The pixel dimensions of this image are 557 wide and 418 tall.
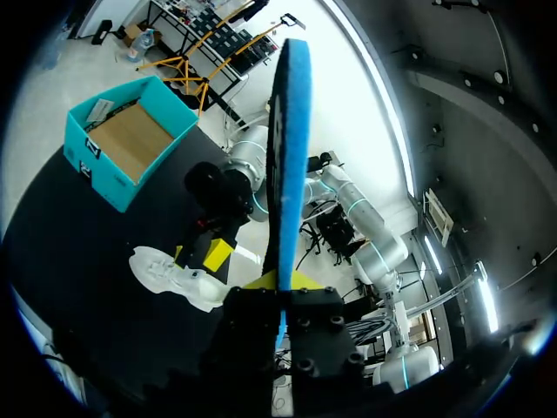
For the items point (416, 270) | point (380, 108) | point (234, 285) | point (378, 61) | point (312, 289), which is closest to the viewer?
point (312, 289)

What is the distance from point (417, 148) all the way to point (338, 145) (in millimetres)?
1770

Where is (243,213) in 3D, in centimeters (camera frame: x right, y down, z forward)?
(-5.5, 1.2, 25.2)

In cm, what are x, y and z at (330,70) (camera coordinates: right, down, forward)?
(78.6, -220.7, 236.5)

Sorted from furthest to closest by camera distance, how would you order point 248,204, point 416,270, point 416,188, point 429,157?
point 416,270
point 416,188
point 429,157
point 248,204

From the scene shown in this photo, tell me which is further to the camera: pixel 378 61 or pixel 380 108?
pixel 380 108

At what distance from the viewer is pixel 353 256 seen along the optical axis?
0.543 metres

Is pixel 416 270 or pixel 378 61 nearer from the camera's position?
pixel 378 61

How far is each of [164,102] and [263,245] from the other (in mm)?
1878

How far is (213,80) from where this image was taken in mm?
2407

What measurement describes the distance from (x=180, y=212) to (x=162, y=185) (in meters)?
0.115

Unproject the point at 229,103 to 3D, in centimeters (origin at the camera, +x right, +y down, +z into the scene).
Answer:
(-92.4, -176.2, 274.1)

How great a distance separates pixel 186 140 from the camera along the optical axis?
0.699 metres

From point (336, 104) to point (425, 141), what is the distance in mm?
2075

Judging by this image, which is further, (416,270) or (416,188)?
(416,270)

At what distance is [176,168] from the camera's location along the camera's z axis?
59.2 cm

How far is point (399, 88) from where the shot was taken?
7.148 feet

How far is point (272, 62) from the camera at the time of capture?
89.29 inches

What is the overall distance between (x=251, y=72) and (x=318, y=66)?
1080 millimetres

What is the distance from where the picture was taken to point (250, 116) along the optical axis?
9.622 ft

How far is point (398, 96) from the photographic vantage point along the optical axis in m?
2.283

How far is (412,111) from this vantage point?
242.3 centimetres

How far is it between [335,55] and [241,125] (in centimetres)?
209.6
